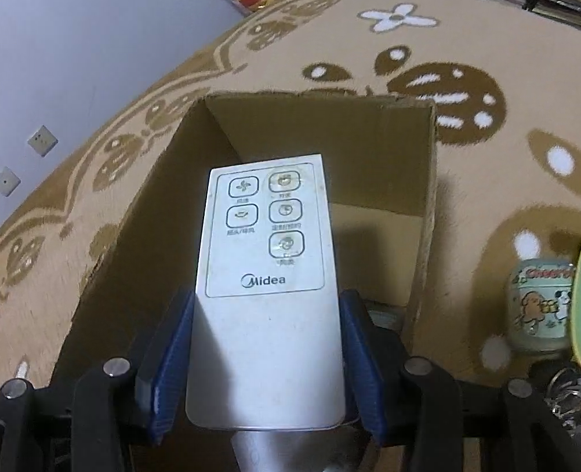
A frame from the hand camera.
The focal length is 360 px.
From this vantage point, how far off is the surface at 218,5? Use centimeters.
111.6cm.
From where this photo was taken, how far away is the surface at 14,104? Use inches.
Depth: 33.9in.
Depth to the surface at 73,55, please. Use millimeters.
913mm or so.
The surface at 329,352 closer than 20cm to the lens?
yep
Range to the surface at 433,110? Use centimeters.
Its depth is about 15.1cm.
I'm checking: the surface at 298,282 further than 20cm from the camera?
nope
